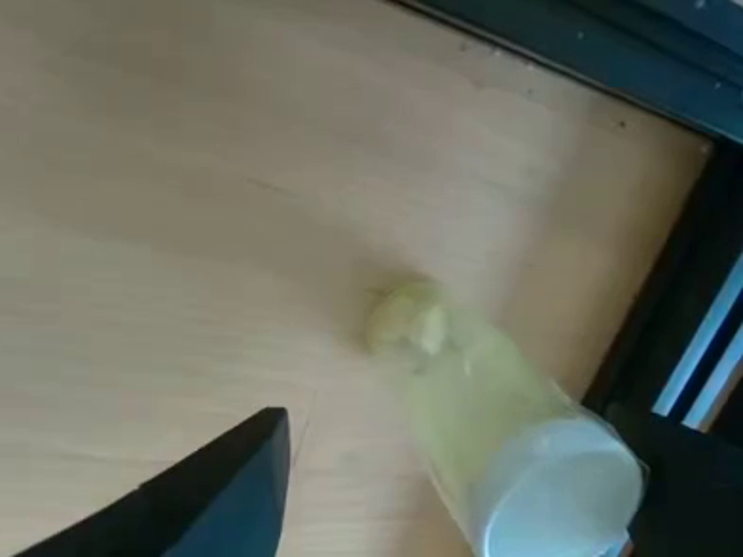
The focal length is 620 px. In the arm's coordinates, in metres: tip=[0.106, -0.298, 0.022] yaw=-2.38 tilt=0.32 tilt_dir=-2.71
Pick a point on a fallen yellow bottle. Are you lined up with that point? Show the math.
Fallen yellow bottle: at (499, 442)
Spot straight below the gripper: (449, 439)
Gap right in the picture: about 0.000 m
Gap up in the picture: about 0.013 m
Picture right, in the arm's axes = (cos(yaw), sin(yaw)) = (cos(-2.38), sin(-2.38)) = (-0.724, -0.690)
Picture up, in the arm's axes = (-sin(yaw), cos(yaw)) = (0.690, -0.724)
Move = gap right * picture right + gap up * picture up = 0.000 * (-0.724, -0.690) + 0.013 * (0.690, -0.724) = (0.009, -0.009) m
Goal = tip + move = (0.106, -0.298) + (0.009, -0.009) = (0.115, -0.307) m
Length of the move = sqrt(0.009^2 + (-0.009)^2) = 0.013 m
Lined up (within 0.02 m)? 0.013 < 0.02, so yes
